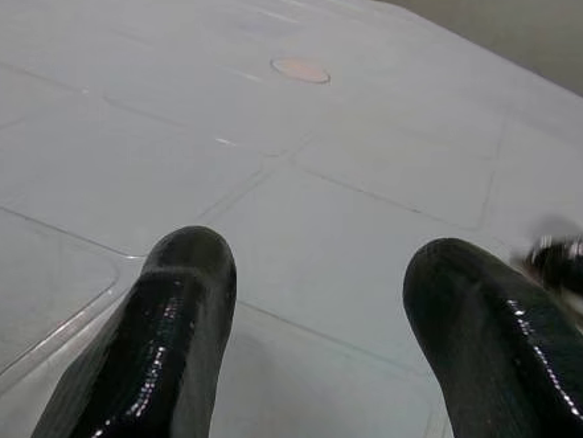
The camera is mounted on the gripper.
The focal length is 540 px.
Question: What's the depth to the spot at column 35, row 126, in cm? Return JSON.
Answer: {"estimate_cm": 24.4}

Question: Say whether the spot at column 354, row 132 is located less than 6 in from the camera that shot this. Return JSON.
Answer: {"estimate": false}

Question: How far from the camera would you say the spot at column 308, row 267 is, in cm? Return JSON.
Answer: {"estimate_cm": 20.6}

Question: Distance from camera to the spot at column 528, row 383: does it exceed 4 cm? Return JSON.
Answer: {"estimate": true}

